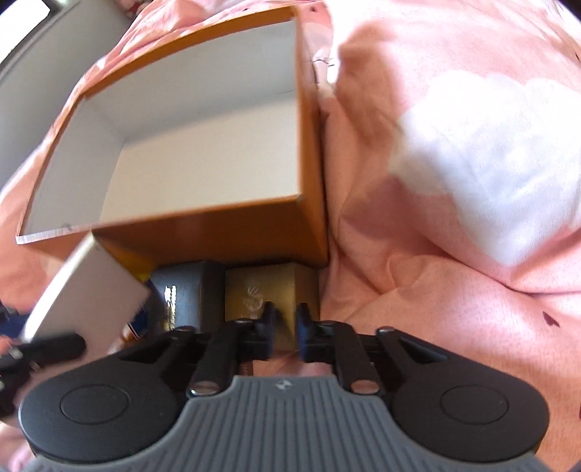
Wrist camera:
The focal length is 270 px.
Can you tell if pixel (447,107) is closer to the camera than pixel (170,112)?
yes
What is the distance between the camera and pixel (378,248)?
18.7 cm
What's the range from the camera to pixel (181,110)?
31.0 cm
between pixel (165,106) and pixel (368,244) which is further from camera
pixel (165,106)
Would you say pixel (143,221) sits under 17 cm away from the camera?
yes
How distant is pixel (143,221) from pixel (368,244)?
14.5 cm
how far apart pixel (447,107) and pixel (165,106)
32.9 cm
